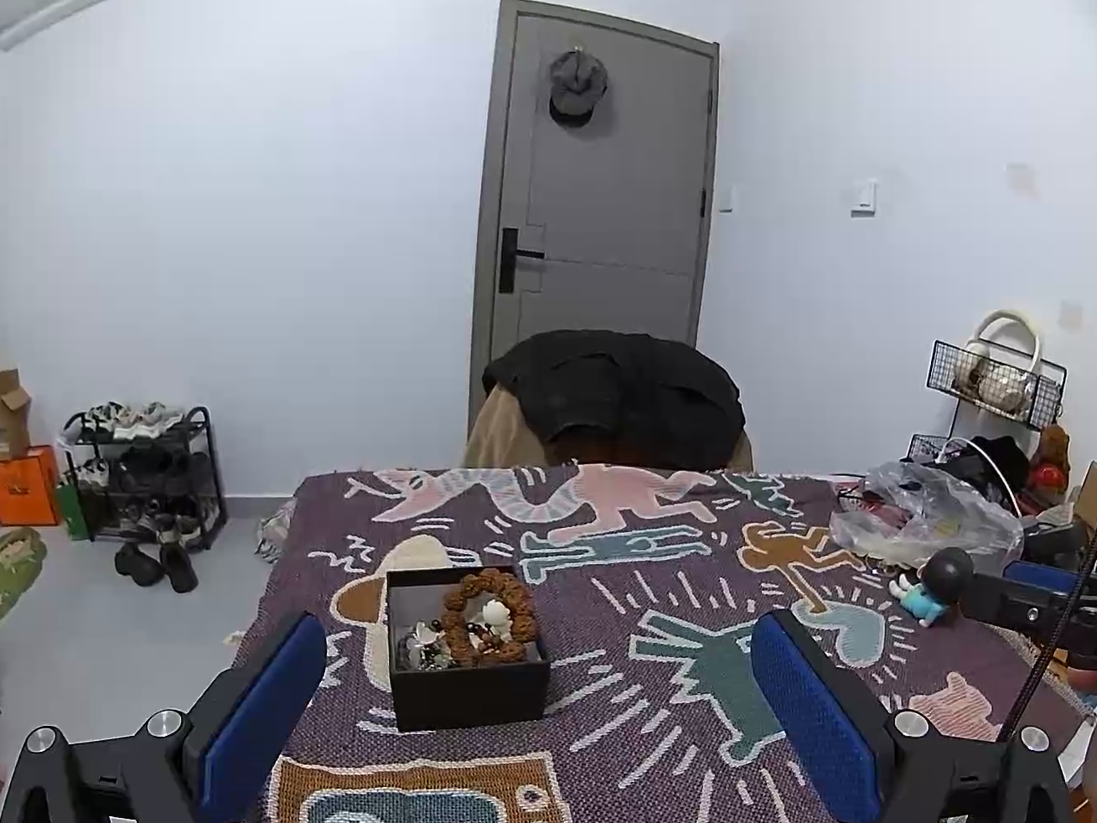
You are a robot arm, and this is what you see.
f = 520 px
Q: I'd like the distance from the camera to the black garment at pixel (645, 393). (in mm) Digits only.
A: 925
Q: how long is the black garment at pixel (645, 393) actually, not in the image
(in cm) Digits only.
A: 49.5
